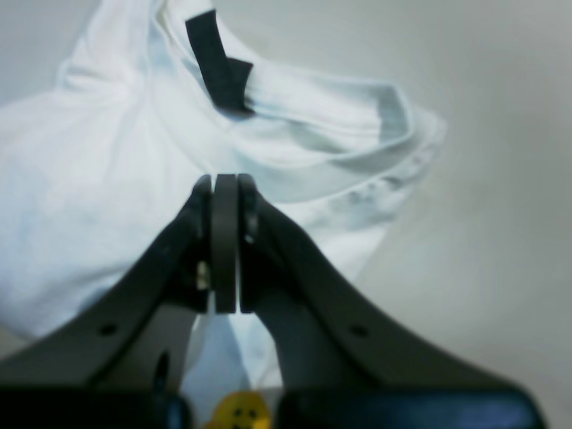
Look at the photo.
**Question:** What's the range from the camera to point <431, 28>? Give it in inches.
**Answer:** Approximately 9.0 inches.

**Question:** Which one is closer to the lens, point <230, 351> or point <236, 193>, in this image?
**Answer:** Point <236, 193>.

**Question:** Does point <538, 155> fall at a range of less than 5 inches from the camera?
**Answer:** No.

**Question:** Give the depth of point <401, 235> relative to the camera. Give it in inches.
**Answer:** Approximately 8.1 inches.

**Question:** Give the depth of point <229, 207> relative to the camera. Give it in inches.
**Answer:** Approximately 3.6 inches.

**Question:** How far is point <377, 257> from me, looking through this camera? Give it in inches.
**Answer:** Approximately 7.9 inches.

